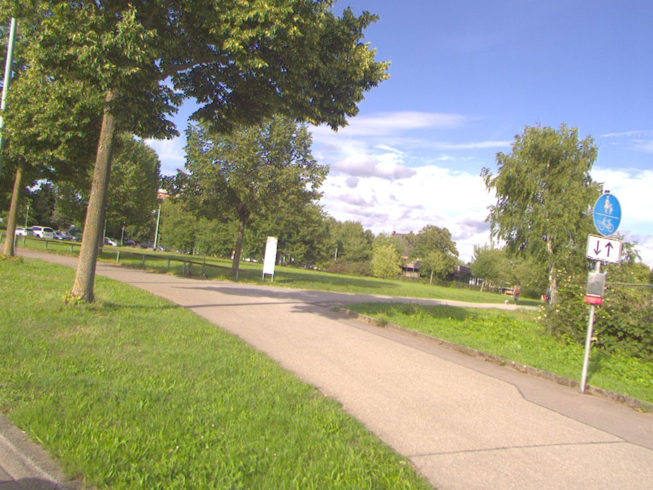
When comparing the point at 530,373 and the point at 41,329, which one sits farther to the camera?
the point at 530,373

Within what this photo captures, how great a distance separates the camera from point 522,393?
718cm

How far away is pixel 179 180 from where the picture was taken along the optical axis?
71.5ft

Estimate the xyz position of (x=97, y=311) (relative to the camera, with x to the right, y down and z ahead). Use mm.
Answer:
(-4026, 1129, 9246)

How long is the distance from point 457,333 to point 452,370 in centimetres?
440

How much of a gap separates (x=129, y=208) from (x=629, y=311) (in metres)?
25.6

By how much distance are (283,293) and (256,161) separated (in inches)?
230

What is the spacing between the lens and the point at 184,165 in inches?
913

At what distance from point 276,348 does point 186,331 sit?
1750 mm

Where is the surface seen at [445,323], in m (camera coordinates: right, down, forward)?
(3.37, 2.13, 14.97)

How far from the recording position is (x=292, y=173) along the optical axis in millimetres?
21757

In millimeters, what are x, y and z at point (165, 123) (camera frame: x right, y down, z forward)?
(-2702, -1948, 8906)

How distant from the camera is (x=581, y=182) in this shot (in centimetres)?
3345

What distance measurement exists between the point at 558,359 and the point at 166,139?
8349 mm

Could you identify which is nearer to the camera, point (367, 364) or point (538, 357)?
point (367, 364)

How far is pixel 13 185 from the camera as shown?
63.5 ft

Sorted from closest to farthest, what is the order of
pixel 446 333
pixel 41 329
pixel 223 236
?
pixel 41 329 < pixel 446 333 < pixel 223 236

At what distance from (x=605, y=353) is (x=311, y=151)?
1501 centimetres

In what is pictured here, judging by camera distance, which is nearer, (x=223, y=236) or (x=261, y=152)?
(x=261, y=152)

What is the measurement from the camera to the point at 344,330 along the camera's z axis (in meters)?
11.0

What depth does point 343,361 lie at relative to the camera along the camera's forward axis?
7801mm

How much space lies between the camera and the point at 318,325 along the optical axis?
446 inches

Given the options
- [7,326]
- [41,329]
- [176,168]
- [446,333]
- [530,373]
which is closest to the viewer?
[7,326]
